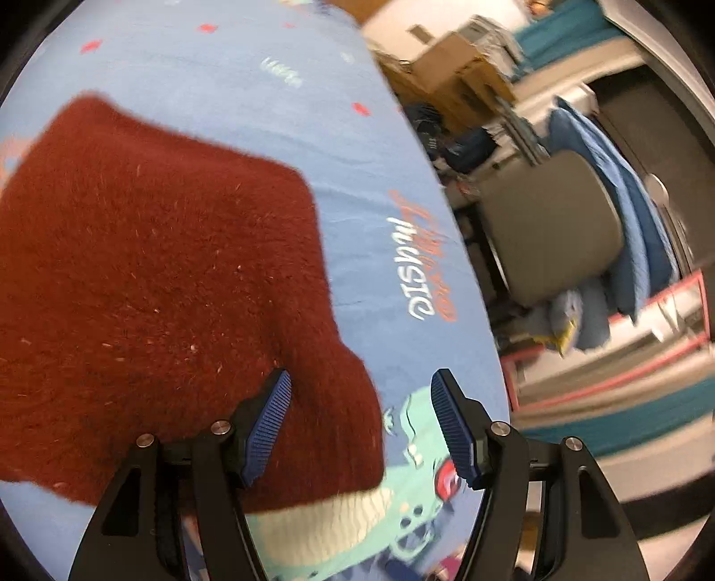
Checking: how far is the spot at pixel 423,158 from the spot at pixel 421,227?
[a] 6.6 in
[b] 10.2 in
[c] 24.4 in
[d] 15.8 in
b
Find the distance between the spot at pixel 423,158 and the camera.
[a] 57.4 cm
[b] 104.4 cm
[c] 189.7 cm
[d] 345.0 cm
a
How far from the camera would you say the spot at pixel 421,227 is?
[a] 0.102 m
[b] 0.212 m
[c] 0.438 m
c
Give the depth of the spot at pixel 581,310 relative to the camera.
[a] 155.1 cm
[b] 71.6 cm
b
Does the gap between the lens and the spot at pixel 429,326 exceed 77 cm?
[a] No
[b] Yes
a
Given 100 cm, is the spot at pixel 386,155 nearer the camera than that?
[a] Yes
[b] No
a
